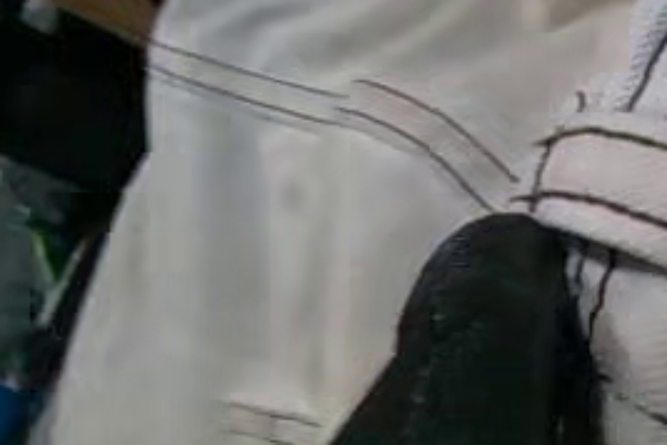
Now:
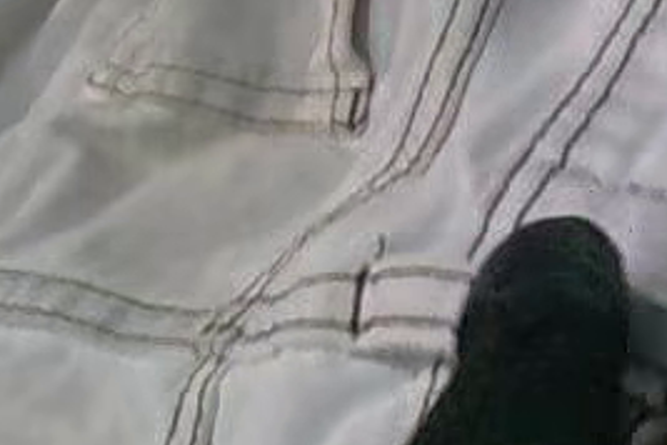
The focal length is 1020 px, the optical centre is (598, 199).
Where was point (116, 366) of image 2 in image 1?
hidden
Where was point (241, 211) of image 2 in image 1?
hidden
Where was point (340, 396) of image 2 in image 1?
out of view
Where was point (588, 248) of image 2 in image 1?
on the gripper
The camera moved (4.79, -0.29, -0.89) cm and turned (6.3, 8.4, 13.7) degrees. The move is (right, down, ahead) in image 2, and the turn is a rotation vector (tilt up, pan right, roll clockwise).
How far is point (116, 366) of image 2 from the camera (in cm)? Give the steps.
Match in image 1: hidden, so can't triangulate
Depth ≈ 17.0 cm
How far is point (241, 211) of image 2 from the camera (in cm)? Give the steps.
Match in image 1: hidden, so can't triangulate
Depth ≈ 18.6 cm
